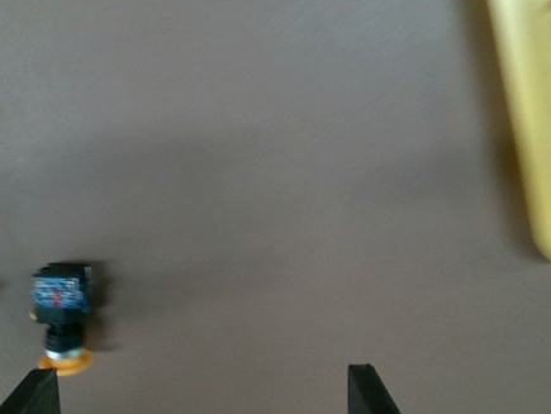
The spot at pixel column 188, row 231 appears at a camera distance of 36.3 cm.
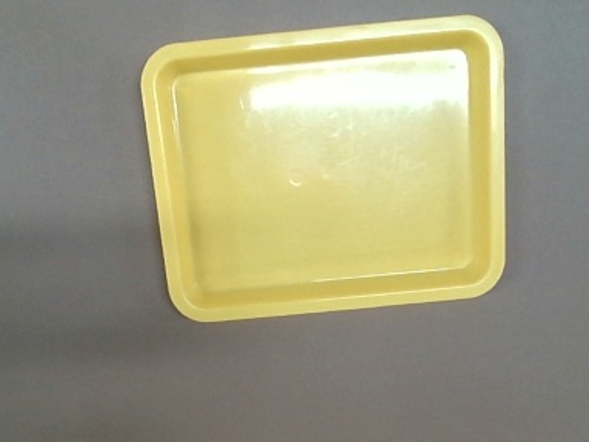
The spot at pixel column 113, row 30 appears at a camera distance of 57.4 cm.
